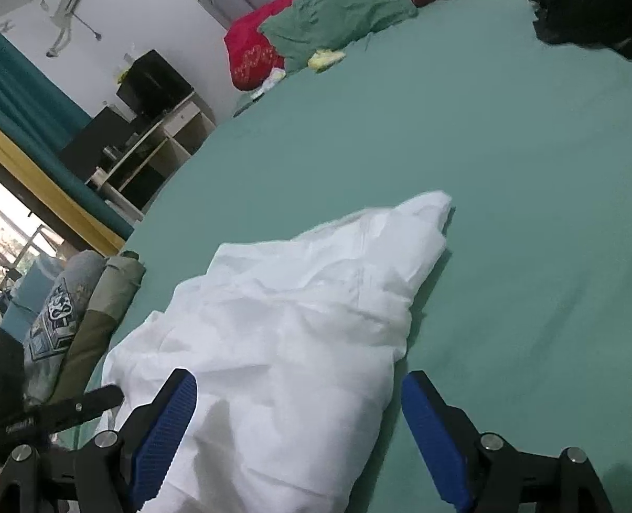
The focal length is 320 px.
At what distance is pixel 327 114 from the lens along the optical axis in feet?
1.598

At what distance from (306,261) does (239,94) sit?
2.073 m

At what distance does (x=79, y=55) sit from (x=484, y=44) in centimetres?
275.7

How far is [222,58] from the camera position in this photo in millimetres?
1724

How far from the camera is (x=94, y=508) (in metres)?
0.038

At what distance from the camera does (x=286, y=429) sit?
0.373ft

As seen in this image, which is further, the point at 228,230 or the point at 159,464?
the point at 228,230

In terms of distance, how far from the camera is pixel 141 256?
25.27 inches

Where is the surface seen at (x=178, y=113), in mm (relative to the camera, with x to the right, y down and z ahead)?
(-835, -914, 1737)

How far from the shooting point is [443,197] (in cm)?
19.2

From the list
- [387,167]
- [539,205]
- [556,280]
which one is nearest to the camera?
[556,280]

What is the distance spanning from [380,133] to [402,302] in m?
0.236

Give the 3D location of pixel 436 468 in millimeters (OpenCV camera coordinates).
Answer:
(36, 59, 73)

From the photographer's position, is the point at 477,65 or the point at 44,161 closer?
the point at 477,65

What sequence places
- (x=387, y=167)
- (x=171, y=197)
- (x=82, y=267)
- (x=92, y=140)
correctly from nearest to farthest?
(x=387, y=167)
(x=82, y=267)
(x=171, y=197)
(x=92, y=140)

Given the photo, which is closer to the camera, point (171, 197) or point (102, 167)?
point (171, 197)

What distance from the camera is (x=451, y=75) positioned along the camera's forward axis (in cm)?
33.3

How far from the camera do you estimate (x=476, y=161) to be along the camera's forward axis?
8.26 inches

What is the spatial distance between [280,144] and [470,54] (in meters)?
0.338

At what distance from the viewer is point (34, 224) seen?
92.23 inches

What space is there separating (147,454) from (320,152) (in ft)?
1.229

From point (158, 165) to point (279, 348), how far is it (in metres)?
2.216

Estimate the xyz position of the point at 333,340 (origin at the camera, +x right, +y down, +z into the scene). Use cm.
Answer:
(0.8, 3.7, 14.1)
